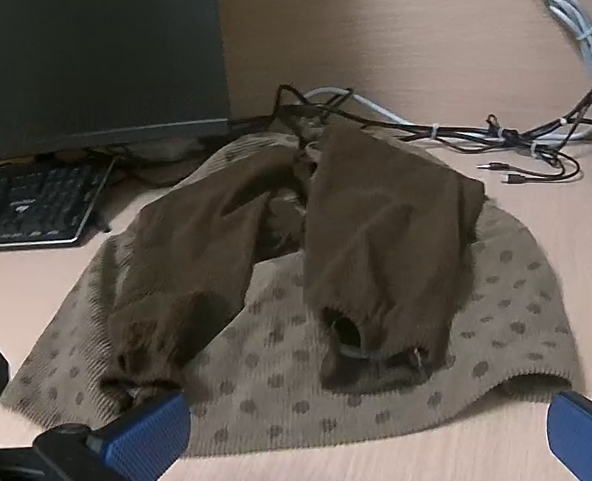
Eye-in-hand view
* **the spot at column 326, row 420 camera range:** 0.309 m
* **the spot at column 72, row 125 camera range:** 0.633 m
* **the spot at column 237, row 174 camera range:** 0.513 m
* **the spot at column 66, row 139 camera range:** 0.647 m
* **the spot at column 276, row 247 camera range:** 0.450 m
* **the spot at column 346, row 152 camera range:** 0.530 m
